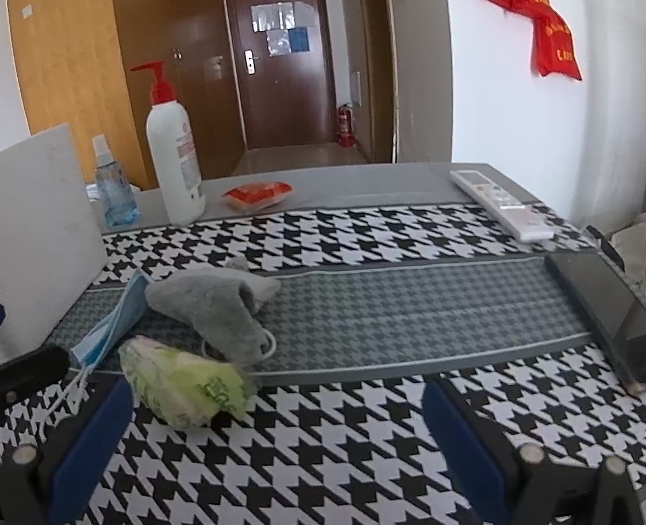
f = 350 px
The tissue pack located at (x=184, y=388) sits 6.0 inches from the camera.
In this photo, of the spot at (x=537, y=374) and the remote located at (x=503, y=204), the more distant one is the remote located at (x=503, y=204).
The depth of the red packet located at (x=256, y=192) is 15.8 inches.
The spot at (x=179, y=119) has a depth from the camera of 13.7 inches.
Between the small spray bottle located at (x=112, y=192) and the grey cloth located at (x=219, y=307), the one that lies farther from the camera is the small spray bottle.
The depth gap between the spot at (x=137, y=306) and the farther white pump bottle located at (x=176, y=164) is 4.9 inches.
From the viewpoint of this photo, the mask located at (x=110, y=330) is 8.1 inches away.
